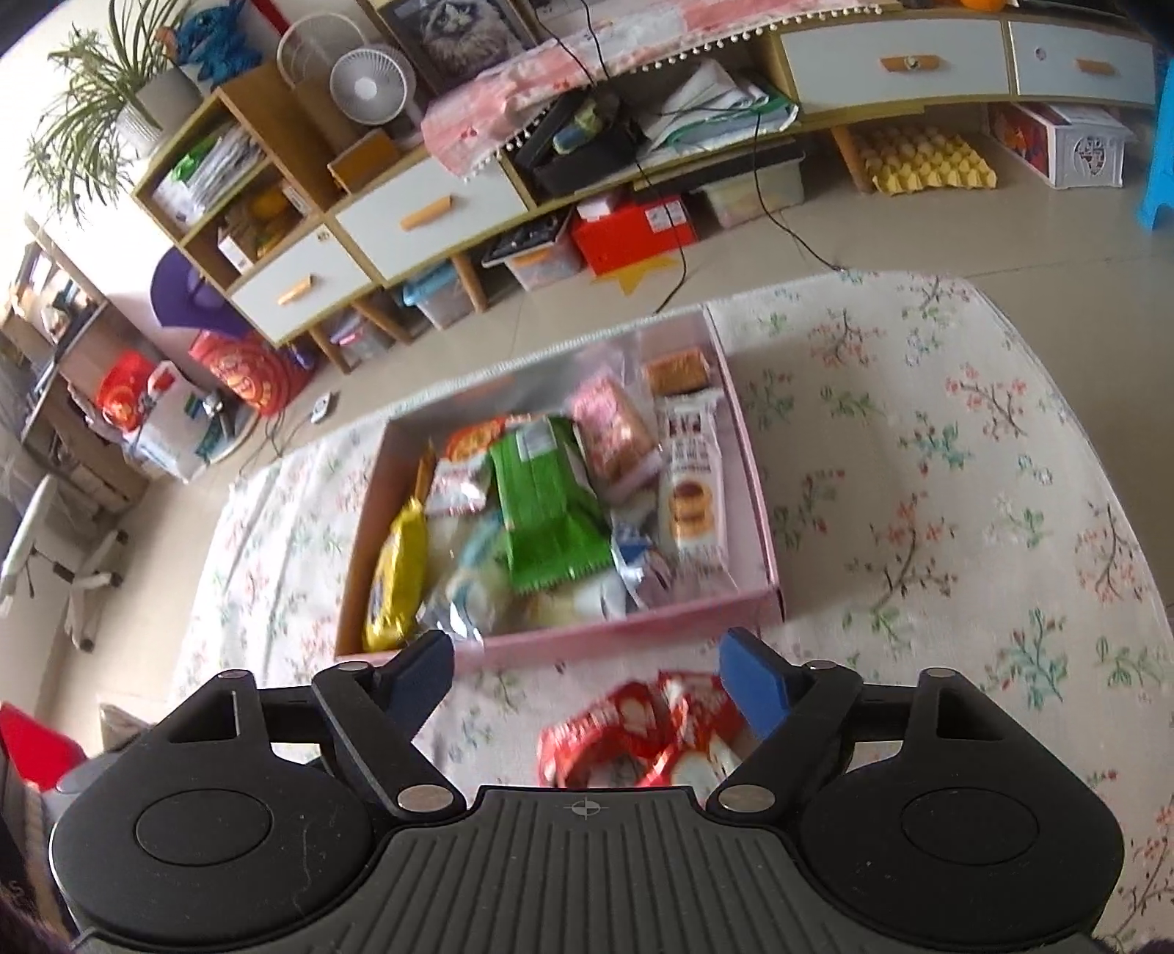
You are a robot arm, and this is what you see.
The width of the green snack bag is 4.6 cm.
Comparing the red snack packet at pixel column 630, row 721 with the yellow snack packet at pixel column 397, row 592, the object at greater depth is the yellow snack packet.
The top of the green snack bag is 5.7 cm above the work surface.
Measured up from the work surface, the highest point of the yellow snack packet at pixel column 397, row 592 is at 5.4 cm.
